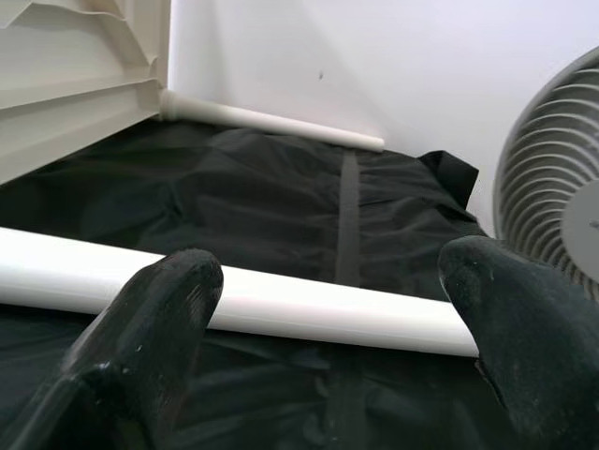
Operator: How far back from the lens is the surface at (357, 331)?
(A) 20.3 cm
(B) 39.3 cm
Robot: A
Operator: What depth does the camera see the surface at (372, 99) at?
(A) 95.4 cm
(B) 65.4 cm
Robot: B
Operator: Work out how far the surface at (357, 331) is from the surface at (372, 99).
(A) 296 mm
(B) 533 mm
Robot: B
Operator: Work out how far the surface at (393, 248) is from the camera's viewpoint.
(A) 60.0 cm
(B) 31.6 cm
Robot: B
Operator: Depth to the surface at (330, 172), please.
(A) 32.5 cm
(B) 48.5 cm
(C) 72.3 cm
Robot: B
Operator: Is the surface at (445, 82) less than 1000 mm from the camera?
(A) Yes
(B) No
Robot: A
